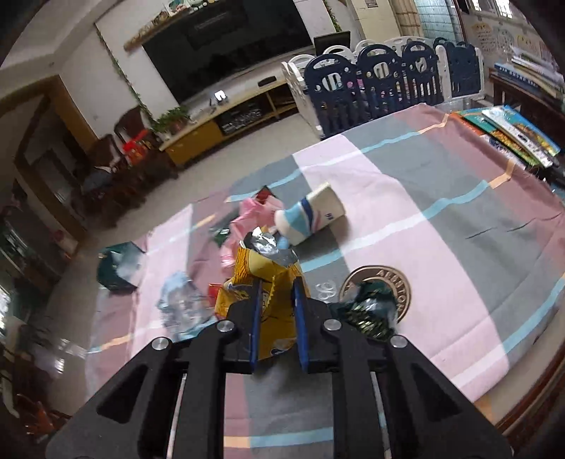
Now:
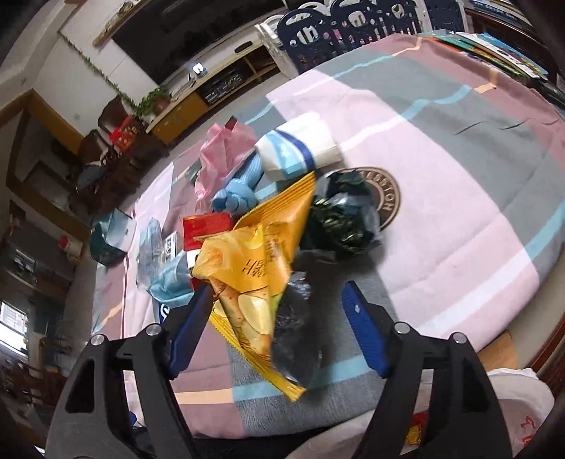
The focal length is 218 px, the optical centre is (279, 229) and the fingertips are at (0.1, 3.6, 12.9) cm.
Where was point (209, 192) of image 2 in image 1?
[237, 262]
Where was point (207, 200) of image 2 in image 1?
[233, 270]
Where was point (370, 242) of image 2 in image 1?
[390, 336]
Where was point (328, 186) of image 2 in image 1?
[358, 292]
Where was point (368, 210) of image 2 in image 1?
[392, 313]
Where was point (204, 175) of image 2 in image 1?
[235, 246]
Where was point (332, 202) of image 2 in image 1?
[365, 307]
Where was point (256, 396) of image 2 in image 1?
[272, 445]
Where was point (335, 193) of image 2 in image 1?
[365, 299]
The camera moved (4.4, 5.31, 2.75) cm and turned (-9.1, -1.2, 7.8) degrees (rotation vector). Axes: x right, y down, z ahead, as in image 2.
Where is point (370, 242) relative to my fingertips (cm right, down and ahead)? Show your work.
In image 1: (390, 336)
Lens distortion: too large to triangulate
Depth by eye ≈ 14.6 cm
Right of the camera ≈ 6.5 cm
Down from the camera ≈ 0.9 cm
Offset = (right, down, depth) - fingertips = (6.5, 0.9, 14.6) - (0.1, 3.6, 12.9) = (6.4, -2.7, 1.7) cm
Is that point where the fingertips would close? no
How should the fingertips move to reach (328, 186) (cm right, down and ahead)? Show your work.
In image 1: (358, 292)
Lens distortion: too large to triangulate
Depth by eye ≈ 16.0 cm
Right of the camera ≈ 3.7 cm
Down from the camera ≈ -3.3 cm
Offset = (right, down, depth) - fingertips = (3.7, -3.3, 16.0) - (0.1, 3.6, 12.9) = (3.6, -6.9, 3.1) cm
Is that point where the fingertips would close? no
